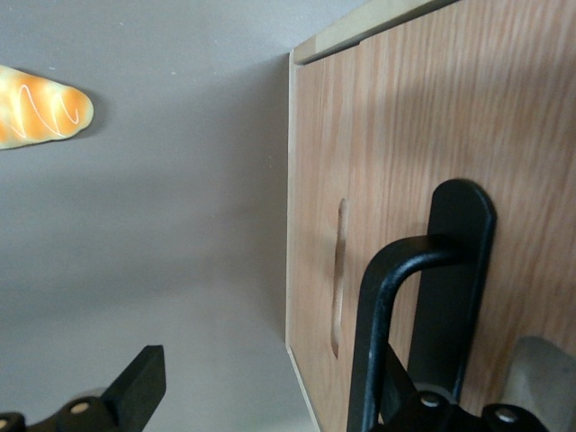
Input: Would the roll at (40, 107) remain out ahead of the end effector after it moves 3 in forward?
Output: Yep
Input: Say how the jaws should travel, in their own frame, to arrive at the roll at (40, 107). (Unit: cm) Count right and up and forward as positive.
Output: [-18.3, 12.2, 13.1]
